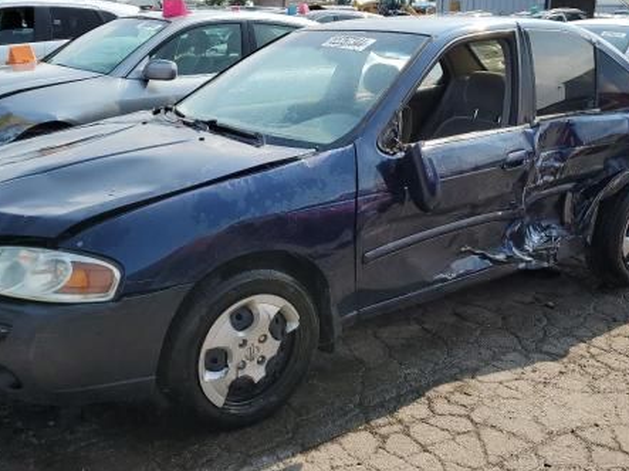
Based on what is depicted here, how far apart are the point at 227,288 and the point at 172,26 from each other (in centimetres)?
393

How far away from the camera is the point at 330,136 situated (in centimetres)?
339

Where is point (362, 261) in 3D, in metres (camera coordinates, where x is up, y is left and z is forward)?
(-0.12, -0.21, 3.36)

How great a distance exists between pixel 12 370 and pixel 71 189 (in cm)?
73

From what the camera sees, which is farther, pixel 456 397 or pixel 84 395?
pixel 456 397

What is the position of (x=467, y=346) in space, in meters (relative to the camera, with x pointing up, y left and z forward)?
(-0.59, -0.81, 4.03)

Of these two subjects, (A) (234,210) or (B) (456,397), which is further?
(B) (456,397)

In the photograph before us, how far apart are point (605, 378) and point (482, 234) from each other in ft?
2.99

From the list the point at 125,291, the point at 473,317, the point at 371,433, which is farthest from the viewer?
the point at 473,317

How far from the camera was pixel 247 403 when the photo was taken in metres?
3.15

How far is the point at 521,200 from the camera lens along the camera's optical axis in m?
4.03

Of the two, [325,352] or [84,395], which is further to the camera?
[325,352]

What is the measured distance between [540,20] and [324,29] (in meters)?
1.21

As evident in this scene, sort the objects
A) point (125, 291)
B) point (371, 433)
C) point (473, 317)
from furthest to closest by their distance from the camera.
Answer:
point (473, 317) → point (371, 433) → point (125, 291)

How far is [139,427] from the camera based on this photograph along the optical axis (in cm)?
318

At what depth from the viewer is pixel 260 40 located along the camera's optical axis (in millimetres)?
6777

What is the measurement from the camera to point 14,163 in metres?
3.34

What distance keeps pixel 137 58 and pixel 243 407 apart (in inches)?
150

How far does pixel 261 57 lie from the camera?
4365mm

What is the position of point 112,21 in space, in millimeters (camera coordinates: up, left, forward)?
(1980, 1869, 7116)

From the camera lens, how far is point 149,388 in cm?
286

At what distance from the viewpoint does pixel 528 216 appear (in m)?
4.13

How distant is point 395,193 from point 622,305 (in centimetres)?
200
